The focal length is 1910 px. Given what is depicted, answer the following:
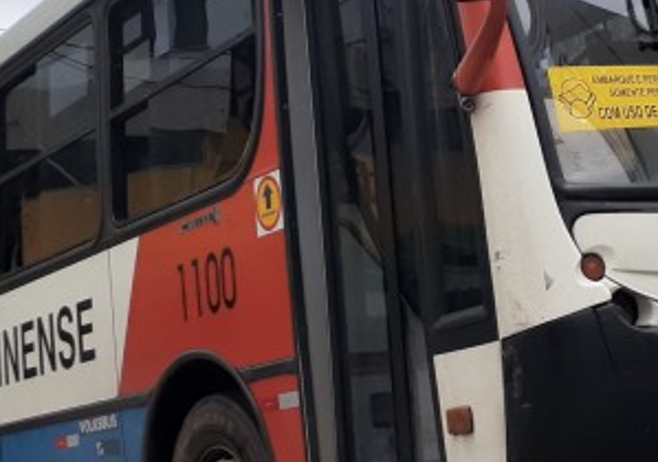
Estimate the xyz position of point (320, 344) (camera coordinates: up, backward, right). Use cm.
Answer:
(-43, -722, -3)

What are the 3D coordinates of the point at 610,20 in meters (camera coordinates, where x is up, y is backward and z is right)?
(0.71, -6.35, 0.94)

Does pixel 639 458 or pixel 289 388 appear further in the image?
pixel 289 388

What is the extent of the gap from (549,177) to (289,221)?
4.93ft

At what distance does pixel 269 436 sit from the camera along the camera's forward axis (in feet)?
24.2

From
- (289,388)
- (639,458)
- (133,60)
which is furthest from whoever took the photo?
(133,60)

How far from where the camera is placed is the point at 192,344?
8.01 metres

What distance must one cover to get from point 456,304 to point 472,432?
0.44m

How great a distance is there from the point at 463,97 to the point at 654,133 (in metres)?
0.64

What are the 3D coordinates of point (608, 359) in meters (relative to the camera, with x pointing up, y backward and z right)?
(-0.40, -5.85, 0.86)

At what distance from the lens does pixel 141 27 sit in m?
8.69

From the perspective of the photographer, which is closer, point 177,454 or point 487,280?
point 487,280

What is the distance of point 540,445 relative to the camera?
233 inches

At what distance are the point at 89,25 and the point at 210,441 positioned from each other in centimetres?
241

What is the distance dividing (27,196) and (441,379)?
13.7ft

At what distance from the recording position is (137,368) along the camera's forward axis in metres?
8.55

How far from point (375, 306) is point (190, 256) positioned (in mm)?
1301

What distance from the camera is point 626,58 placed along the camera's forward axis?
20.6ft

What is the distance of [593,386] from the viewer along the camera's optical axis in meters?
5.84

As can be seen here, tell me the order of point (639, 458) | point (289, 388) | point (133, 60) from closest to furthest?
1. point (639, 458)
2. point (289, 388)
3. point (133, 60)

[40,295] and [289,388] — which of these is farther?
[40,295]

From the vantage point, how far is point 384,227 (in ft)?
22.7

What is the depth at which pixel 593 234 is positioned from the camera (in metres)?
5.98
